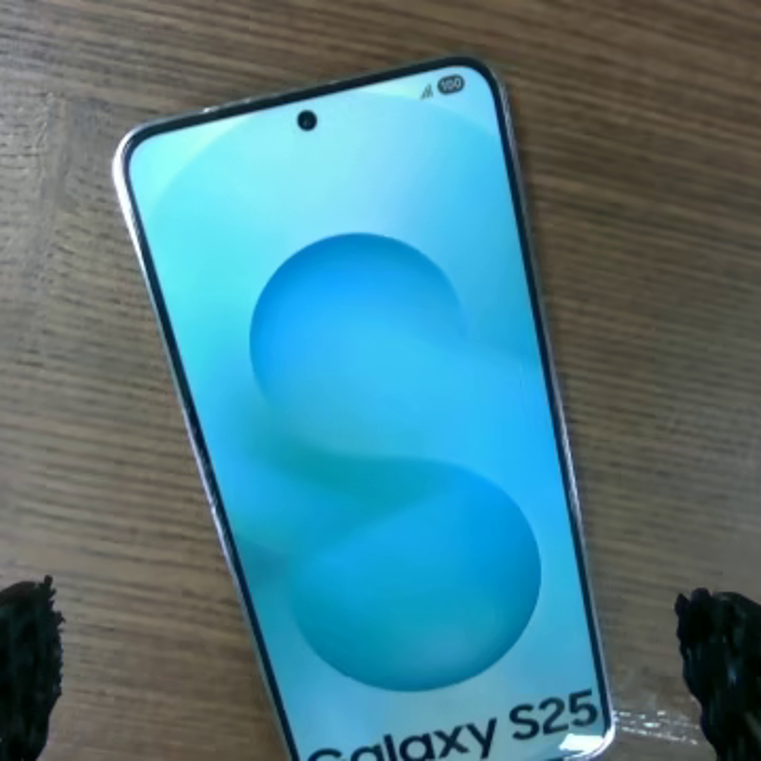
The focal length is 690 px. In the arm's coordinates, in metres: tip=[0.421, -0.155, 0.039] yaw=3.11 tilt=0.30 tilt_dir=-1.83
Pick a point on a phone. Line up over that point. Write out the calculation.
Phone: pixel (326, 212)
Where the gripper would land: (366, 518)
Gap right in the image ≈ -0.008 m
Gap up in the image ≈ 0.059 m
Image right, in the arm's axes = (cos(yaw), sin(yaw)) = (cos(3.11), sin(3.11)) = (-1.000, 0.032)
Image up, in the arm's axes = (-sin(yaw), cos(yaw)) = (-0.032, -1.000)
Move = gap right · image right + gap up · image up = -0.008 · (-1.000, 0.032) + 0.059 · (-0.032, -1.000) = (0.006, -0.059) m
New position = tip + move = (0.421, -0.155) + (0.006, -0.059) = (0.427, -0.214) m
Distance to move = √(0.006² + (-0.059)²) = 0.059 m
Already lined up (within 0.02 m)? 0.059 ≥ 0.02, so no
